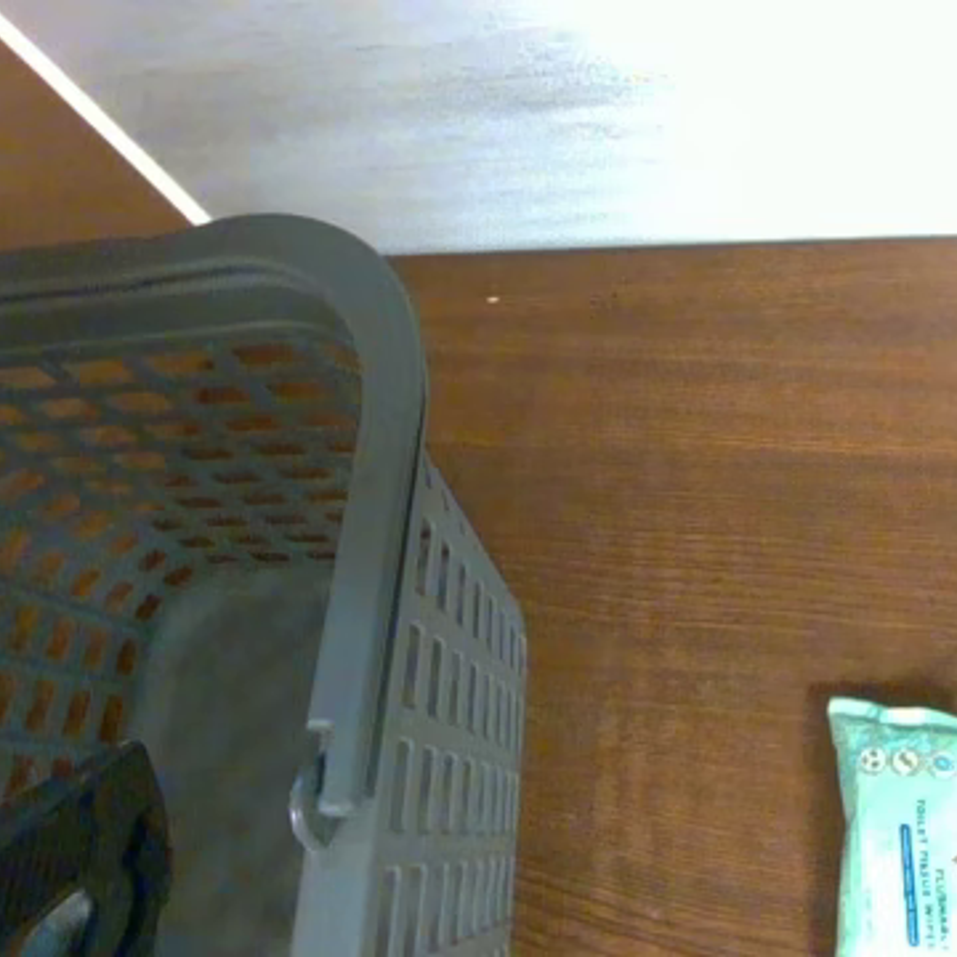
Want the green packet at (923, 758) closer to the image centre? Push it from which side, right or left? -> Right.
Scanning sideways across the image, starting from which edge, right or left, would the grey basket at (107, 535) turn up sooner? -> Left.
Measured horizontally, which side edge of the photo is a longer distance from the grey basket at (107, 535): right or left? -> Right.
Sorting the image centre and the green packet at (923, 758) by x ascending, which comes first, the centre or the object? -> The centre.
